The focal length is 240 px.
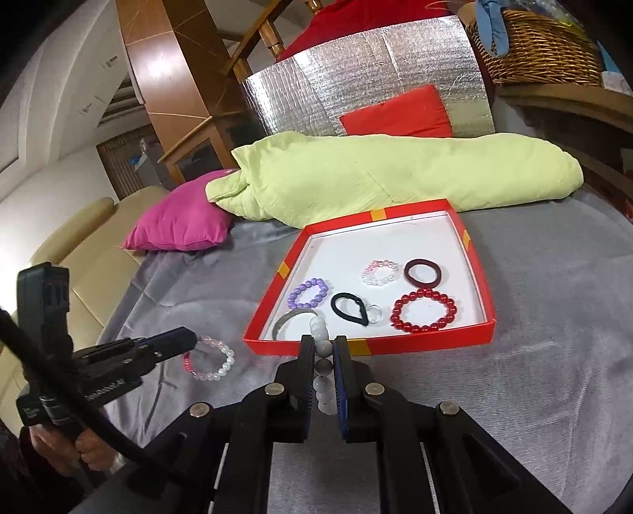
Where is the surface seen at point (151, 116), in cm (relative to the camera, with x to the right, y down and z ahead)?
(-87.6, -84.4, 81.4)

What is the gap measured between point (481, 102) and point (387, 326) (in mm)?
970

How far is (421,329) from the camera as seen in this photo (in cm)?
21.6

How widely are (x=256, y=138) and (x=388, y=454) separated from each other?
1.250m

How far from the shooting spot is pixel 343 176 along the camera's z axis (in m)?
0.435

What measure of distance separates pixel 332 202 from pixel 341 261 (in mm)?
159

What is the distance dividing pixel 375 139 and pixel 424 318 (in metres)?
0.392

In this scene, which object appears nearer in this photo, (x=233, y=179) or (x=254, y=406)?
(x=254, y=406)

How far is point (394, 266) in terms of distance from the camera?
0.999ft

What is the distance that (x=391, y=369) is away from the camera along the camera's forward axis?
204mm

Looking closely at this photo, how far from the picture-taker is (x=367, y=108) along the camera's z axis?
77.7 cm

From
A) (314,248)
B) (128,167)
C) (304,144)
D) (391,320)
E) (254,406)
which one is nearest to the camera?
(254,406)

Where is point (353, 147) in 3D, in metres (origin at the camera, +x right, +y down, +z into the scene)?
(0.065, -0.260, 0.430)

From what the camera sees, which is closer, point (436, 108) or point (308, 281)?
point (308, 281)

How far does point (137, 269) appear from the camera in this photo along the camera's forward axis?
0.655 meters

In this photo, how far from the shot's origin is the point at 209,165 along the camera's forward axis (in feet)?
3.156

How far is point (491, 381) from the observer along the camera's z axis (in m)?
0.152

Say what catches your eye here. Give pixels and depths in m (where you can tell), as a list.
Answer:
- magenta cushion (182, 222): 0.615 m
- purple bead bracelet (295, 295)
- pink-and-clear bead bracelet (227, 363)
- black hair tie (336, 307)
- light green quilt (376, 174): 0.413 m
- white bead bracelet (319, 328)
